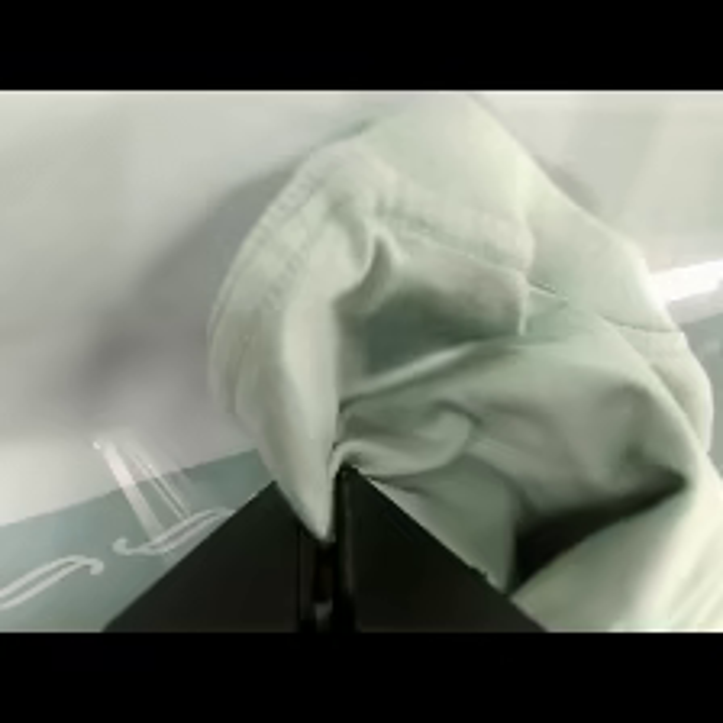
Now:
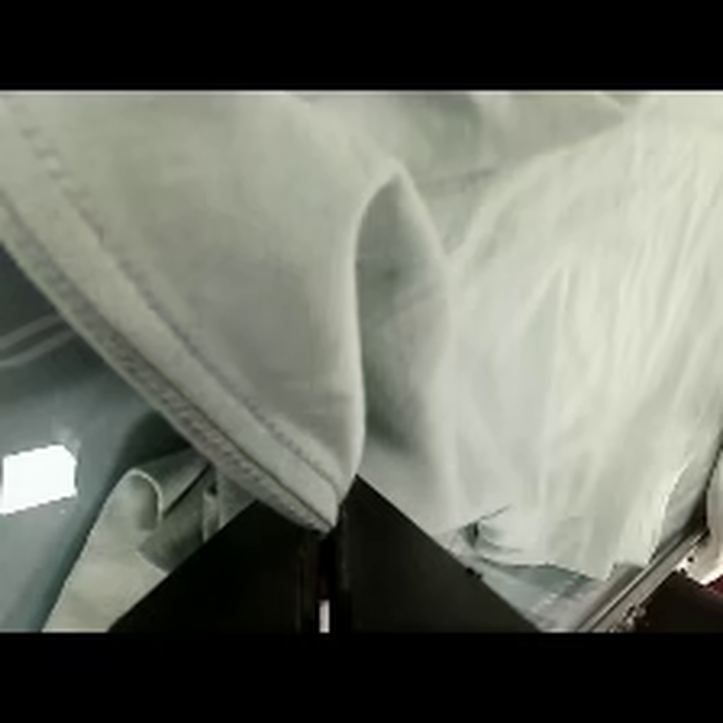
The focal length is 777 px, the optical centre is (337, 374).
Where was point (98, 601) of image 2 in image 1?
out of view
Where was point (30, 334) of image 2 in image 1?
out of view
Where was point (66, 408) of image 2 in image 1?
out of view
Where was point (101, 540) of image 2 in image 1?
out of view
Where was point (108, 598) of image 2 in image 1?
out of view
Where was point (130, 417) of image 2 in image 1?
out of view
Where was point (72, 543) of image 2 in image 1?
out of view
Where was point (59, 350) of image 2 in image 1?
out of view
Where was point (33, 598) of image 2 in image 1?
out of view
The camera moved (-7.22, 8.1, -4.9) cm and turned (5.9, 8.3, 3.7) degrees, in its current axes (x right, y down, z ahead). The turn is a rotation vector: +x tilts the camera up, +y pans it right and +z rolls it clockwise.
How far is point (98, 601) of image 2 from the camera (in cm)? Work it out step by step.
Match in image 1: out of view, so can't triangulate
Depth: about 18.0 cm
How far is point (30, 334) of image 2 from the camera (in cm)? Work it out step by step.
Match in image 1: out of view, so can't triangulate
Depth: about 14.2 cm
